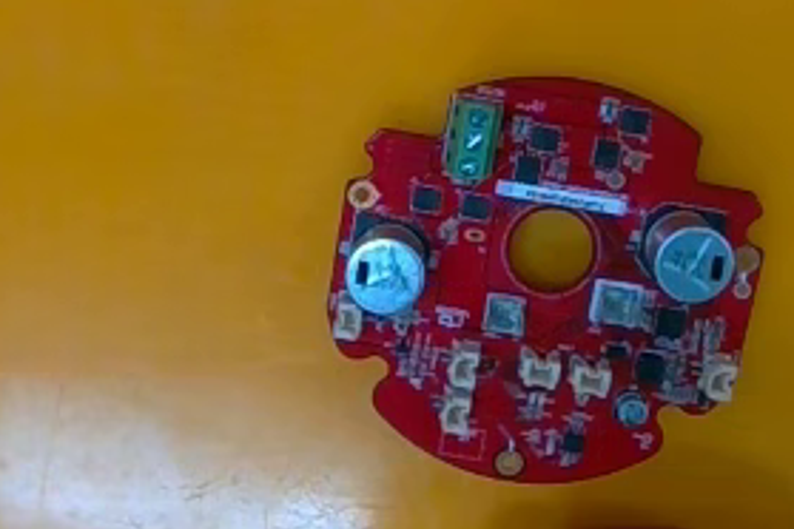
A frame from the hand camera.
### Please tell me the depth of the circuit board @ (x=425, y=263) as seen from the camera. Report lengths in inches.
It's 9.4 in away.

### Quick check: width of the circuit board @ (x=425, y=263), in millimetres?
I'd put it at 91 mm.

